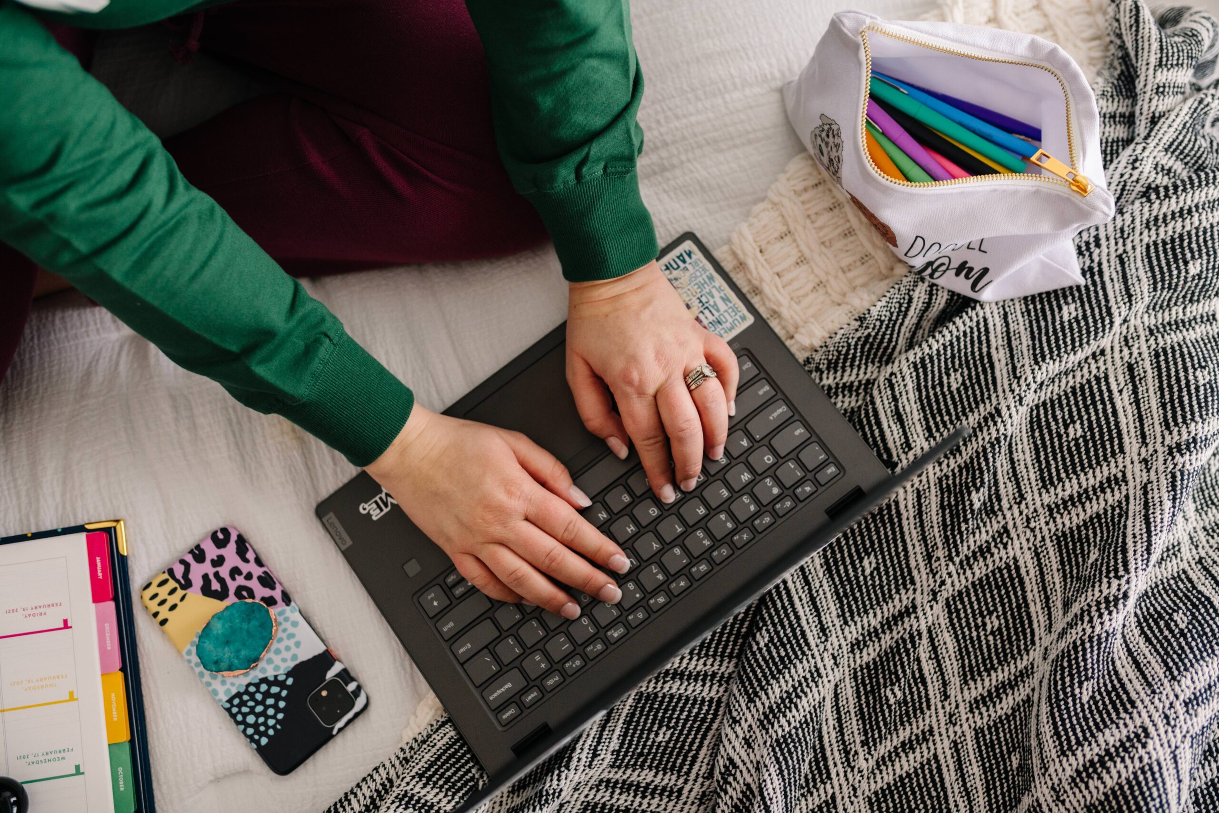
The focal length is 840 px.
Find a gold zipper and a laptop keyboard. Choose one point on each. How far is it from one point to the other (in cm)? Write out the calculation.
Gold zipper: at (1037, 158), depth ≈ 49.6 cm
Laptop keyboard: at (651, 550), depth ≈ 53.1 cm
Offset across the image ≈ 32.9 cm
Depth offset = 53.1 − 49.6 = 3.5 cm
Straight-line distance = √(offset across the image² + depth offset²) = √(32.9² + 3.5²) = 33.1 cm
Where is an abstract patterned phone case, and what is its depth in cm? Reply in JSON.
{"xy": [253, 650], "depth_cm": 56.3}
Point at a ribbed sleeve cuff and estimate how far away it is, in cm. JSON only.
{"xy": [354, 404], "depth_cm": 50.8}
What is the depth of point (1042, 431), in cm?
54.4
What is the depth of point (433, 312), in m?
0.617
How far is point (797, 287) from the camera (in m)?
0.600
